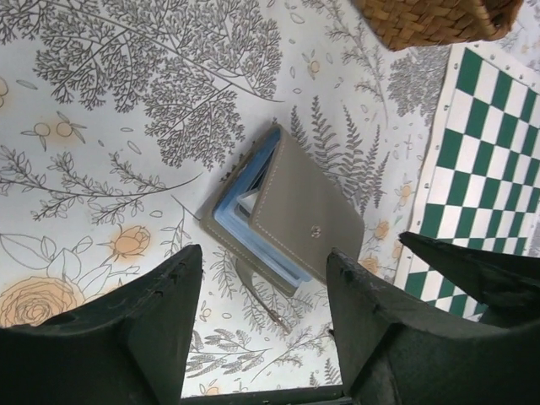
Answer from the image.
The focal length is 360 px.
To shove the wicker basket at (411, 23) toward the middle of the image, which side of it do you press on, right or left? Right.
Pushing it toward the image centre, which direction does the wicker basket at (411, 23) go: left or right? Left.
